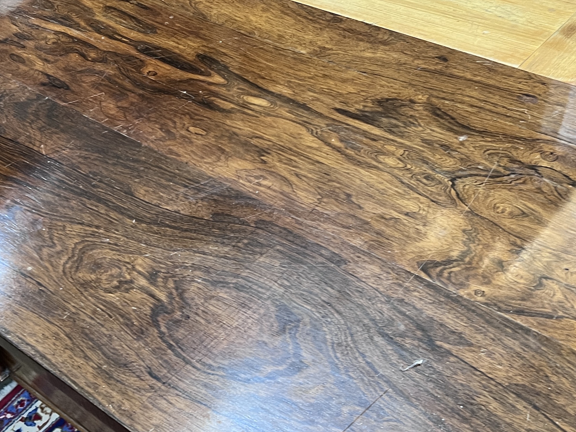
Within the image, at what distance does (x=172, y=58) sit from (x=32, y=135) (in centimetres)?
25

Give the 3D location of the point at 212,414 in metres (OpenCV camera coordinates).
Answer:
(-0.07, 0.18, 0.68)

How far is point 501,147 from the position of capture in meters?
0.94

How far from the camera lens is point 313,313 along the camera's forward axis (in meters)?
0.76

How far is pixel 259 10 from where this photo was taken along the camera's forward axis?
125 cm

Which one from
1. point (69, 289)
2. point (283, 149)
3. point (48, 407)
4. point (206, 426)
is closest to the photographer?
point (206, 426)

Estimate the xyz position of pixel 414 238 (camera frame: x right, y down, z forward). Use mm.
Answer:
(136, 25, 841)

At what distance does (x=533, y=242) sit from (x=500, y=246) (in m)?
0.03

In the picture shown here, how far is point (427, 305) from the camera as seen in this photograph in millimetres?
763

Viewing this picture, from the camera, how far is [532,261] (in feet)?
2.63

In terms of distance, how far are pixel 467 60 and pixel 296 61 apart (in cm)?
24

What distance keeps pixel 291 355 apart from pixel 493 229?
274 millimetres

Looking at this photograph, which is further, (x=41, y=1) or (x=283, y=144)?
(x=41, y=1)

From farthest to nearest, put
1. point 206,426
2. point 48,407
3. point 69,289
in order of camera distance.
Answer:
1. point 48,407
2. point 69,289
3. point 206,426

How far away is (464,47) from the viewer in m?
1.15

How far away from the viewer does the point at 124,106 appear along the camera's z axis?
1074 millimetres

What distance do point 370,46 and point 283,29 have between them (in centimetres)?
14

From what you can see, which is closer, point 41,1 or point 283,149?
point 283,149

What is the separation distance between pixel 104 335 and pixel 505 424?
0.39 metres

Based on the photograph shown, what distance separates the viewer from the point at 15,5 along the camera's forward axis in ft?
4.38

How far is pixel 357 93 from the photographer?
105 cm

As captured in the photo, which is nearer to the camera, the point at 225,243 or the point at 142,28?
the point at 225,243

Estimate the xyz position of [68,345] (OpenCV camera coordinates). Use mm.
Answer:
(-222, 131, 750)
